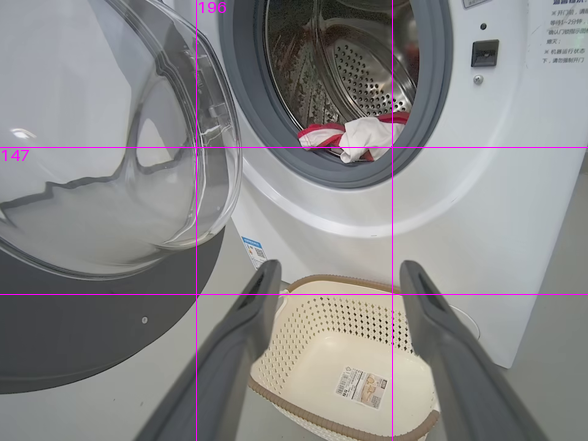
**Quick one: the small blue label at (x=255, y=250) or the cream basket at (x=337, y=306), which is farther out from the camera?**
small blue label

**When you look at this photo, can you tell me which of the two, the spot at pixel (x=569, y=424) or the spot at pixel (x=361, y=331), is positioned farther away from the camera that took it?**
spot at pixel (x=361, y=331)

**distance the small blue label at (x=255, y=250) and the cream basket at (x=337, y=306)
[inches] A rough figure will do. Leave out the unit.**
9

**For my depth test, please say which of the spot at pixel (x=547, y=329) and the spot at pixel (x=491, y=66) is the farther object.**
spot at pixel (x=547, y=329)

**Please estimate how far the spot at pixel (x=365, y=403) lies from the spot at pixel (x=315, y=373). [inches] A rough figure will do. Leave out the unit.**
4

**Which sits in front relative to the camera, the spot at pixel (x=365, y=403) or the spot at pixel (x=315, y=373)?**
spot at pixel (x=365, y=403)

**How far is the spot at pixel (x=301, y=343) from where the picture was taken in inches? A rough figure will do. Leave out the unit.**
23

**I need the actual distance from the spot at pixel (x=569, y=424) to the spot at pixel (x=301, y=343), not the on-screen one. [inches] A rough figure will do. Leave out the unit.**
18

